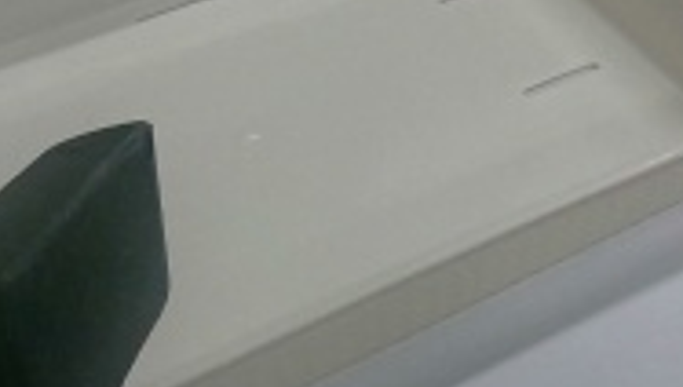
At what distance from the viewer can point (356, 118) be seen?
297 millimetres

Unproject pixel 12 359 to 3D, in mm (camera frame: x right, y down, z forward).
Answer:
(-30, 15, 74)

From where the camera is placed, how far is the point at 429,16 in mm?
330

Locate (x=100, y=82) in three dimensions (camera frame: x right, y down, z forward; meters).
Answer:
(-0.094, -0.044, 0.318)

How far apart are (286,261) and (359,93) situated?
0.264 ft

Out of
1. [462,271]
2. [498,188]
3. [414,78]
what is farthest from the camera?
[414,78]

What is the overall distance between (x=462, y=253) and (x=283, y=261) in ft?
0.222

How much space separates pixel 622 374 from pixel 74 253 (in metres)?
0.186

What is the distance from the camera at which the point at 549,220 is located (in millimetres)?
224

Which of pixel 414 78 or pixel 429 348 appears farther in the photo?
pixel 414 78

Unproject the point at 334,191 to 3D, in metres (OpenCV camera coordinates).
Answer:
(-0.002, -0.001, 0.275)

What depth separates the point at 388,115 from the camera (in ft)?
0.973

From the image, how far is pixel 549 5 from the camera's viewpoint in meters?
0.329

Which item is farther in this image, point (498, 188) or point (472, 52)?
point (472, 52)

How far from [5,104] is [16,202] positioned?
0.248 metres

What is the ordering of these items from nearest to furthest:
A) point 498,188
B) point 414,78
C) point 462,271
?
point 462,271 < point 498,188 < point 414,78

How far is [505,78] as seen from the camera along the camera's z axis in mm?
304

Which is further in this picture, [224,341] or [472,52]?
[472,52]

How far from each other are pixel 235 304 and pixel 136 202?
0.152m

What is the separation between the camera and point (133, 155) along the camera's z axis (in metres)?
0.100

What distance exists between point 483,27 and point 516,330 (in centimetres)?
13.9

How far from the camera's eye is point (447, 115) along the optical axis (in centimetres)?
29.4

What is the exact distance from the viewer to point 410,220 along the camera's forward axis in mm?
265
